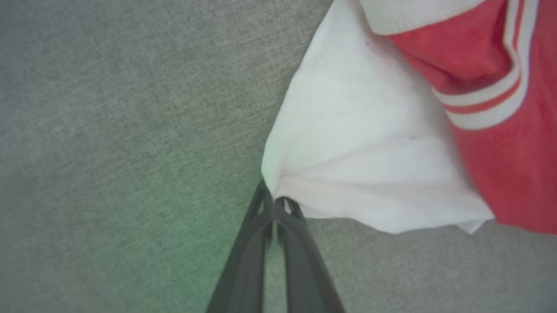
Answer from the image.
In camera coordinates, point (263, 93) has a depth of 11.5 cm.
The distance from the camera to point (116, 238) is 11.6 cm.
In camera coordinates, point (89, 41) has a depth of 11.5 cm.
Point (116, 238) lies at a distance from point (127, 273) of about 2.1 cm.
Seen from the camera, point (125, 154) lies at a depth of 11.5 cm.
